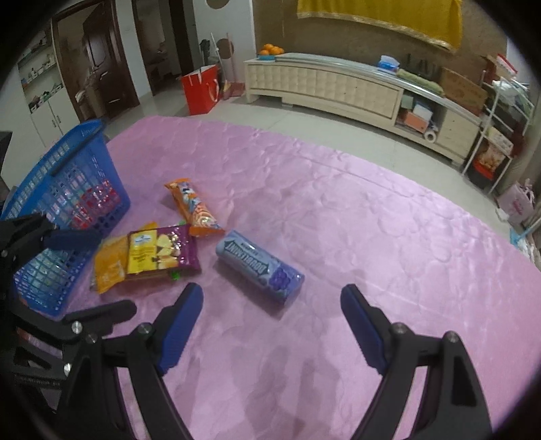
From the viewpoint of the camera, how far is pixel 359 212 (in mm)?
220

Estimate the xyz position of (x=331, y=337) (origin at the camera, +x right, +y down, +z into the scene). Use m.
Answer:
(0.048, 0.089, 0.148)

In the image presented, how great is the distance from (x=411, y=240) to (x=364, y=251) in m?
0.064

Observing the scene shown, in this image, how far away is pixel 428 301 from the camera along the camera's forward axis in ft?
0.500

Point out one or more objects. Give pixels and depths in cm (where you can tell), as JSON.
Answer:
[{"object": "purple-and-yellow packet", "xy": [159, 252], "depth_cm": 17.5}, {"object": "shelf rack", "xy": [497, 135]}, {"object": "orange-yellow packet", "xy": [108, 267], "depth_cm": 16.5}, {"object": "red paper bag", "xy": [201, 89], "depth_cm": 122.9}, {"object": "pink cloth", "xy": [372, 220], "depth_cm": 21.3}, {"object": "blue-purple Doublemint roll", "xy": [259, 267], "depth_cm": 16.7}]

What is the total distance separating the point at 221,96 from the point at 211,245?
1879mm

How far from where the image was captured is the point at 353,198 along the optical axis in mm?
232

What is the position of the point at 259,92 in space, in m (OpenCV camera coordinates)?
(-0.097, -1.066, 1.356)

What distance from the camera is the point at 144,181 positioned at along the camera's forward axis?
27.5cm

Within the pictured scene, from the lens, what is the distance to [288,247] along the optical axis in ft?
0.657

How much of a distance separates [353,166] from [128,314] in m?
0.304

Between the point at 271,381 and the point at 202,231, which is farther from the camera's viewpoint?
the point at 202,231

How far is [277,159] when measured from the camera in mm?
282

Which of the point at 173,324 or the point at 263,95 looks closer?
the point at 173,324

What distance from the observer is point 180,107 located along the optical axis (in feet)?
5.236

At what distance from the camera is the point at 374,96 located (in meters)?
0.986

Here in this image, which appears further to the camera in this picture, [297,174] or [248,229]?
[297,174]

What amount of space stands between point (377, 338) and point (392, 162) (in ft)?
3.808
